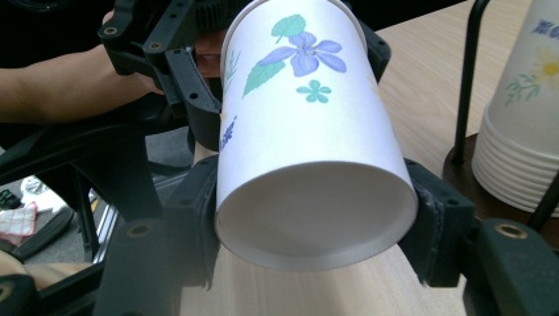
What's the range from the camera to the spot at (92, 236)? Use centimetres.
117.6cm

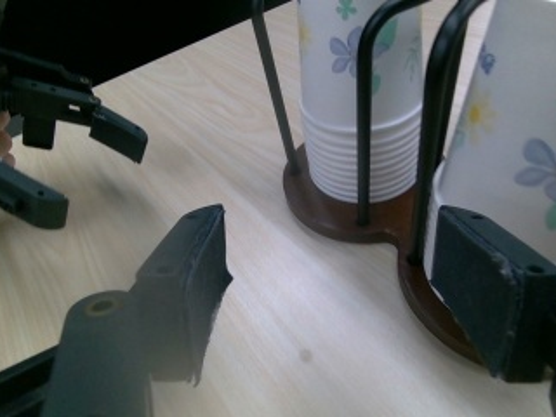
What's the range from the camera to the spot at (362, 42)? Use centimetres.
14.2cm

